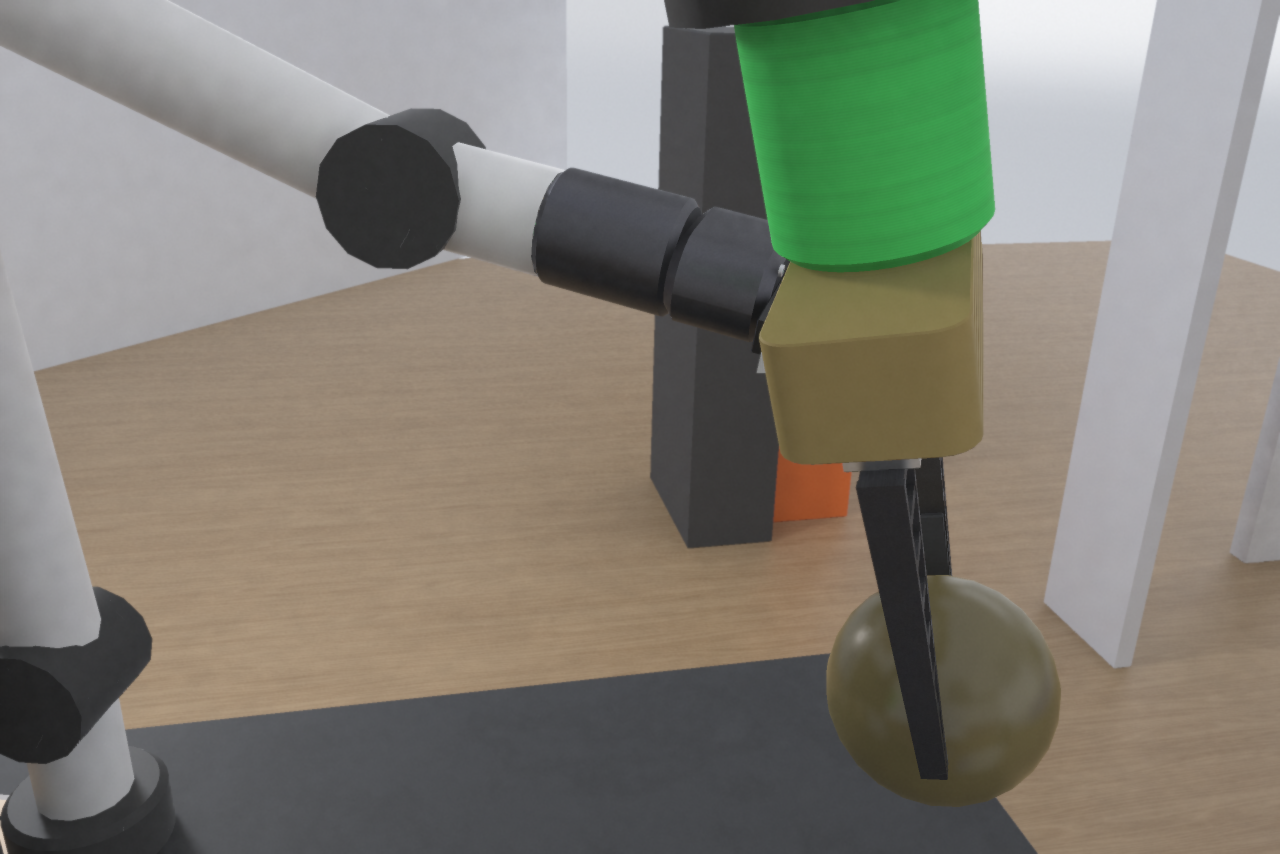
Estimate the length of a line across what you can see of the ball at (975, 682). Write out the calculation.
Actual size ~ 6.4 cm
Edges: (835, 728), (1053, 657)
Size in pixels = sqrt((1053 - 835)**2 + (728 - 657)**2) = 229 px
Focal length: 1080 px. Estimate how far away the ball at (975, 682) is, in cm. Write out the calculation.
Distance from the camera = focal length * actual size / size in pixels = 1080 * 6.4 / 229 = 30.2 cm
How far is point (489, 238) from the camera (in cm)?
45.5
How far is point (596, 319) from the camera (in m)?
4.084
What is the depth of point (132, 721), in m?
1.821
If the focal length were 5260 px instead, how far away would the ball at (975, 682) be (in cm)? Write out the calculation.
Distance from the camera = focal length * actual size / size in pixels = 5260 * 6.4 / 229 = 147.0 cm
